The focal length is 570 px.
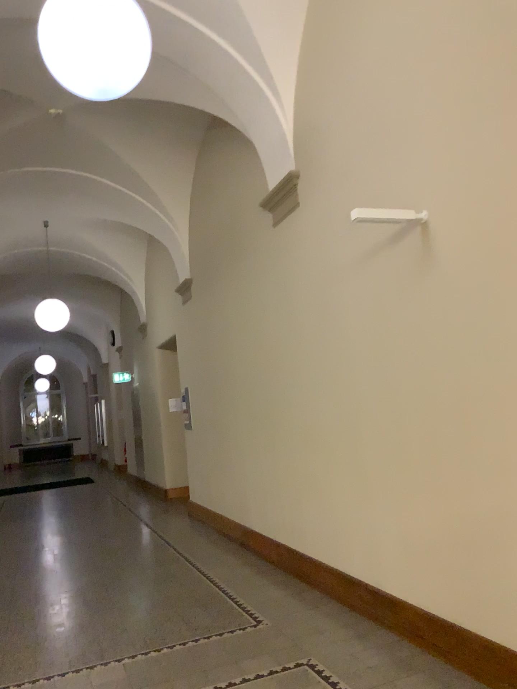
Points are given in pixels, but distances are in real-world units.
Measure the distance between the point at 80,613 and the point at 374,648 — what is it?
2.31 meters

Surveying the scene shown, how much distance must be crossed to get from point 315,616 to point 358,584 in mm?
364

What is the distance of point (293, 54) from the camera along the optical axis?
430cm

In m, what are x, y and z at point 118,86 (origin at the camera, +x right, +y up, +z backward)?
(-0.60, 1.09, -2.48)

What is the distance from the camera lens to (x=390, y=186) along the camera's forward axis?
337 centimetres

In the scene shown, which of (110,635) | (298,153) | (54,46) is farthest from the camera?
(298,153)

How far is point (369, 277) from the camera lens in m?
3.65

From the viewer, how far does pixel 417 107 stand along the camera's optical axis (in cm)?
310

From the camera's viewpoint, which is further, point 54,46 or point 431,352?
point 431,352

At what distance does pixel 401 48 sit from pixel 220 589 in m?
4.05

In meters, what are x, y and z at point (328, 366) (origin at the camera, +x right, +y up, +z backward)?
(0.52, -0.21, -4.20)

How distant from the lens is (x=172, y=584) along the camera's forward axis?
15.9ft

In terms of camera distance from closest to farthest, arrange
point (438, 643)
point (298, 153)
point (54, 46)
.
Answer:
point (54, 46) → point (438, 643) → point (298, 153)

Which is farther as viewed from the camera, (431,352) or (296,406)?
(296,406)

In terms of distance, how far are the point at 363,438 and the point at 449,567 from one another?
0.99 m

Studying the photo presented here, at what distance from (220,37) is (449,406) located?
3.28m

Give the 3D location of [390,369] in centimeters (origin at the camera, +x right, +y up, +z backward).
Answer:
(81, -19, -348)

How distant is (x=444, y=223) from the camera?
9.73 feet

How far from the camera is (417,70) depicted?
3.09 metres

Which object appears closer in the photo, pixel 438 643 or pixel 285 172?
pixel 438 643

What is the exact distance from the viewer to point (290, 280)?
4.73 meters

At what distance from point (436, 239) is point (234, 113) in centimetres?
259

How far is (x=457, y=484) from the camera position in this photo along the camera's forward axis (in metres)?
2.98
